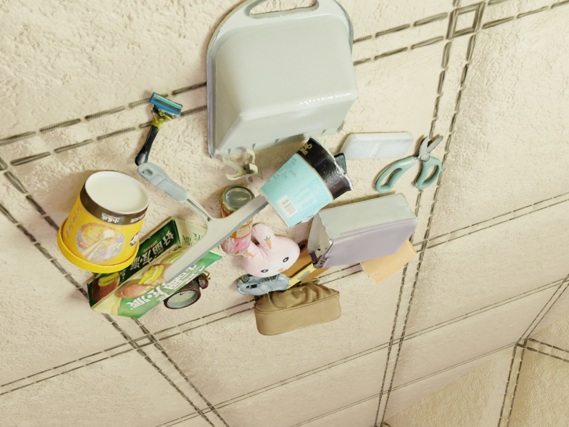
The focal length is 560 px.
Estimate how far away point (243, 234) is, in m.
0.976
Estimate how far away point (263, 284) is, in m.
1.215
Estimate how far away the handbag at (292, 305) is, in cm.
131.2
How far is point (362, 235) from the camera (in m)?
1.102
